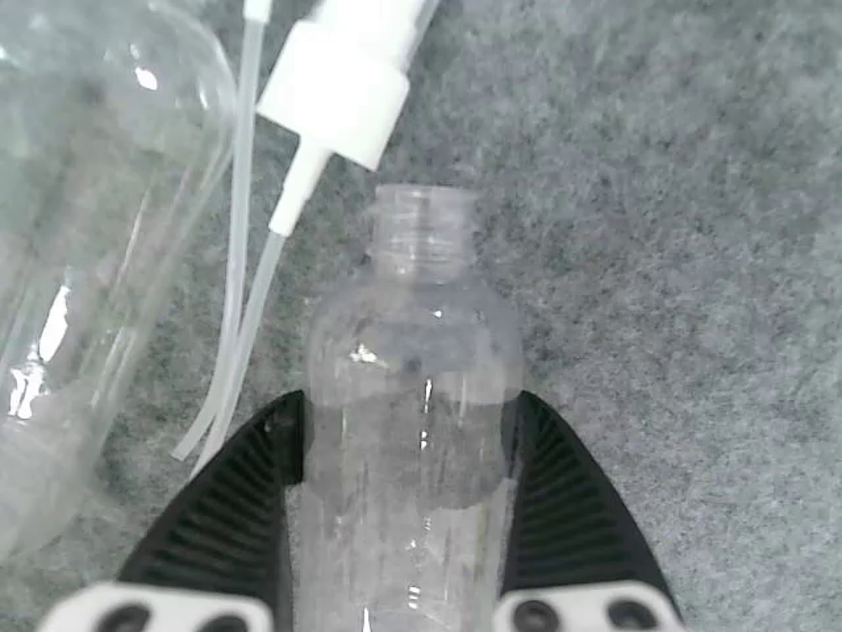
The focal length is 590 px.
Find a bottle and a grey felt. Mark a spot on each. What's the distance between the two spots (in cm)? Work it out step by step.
Bottle: pixel (416, 358), depth ≈ 12.2 cm
Grey felt: pixel (647, 145), depth ≈ 12.3 cm
Offset across the image ≈ 6.5 cm
Depth offset = 12.3 - 12.2 = 0.1 cm
Total distance = √(offset across the image² + depth offset²) = √(6.5² + 0.1²) = 6.5 cm
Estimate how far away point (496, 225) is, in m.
0.125
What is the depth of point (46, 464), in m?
0.132
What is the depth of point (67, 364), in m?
0.125
